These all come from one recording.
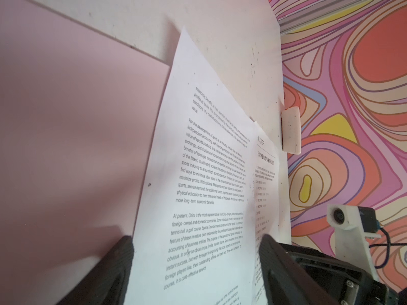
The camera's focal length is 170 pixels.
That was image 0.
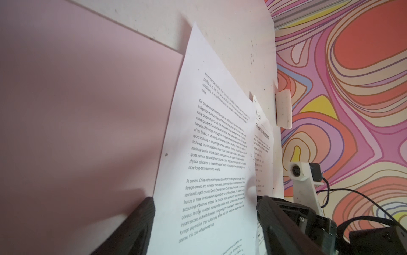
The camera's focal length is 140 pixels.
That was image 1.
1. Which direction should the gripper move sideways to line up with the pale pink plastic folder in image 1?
Left
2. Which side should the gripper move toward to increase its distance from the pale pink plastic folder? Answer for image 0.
Right
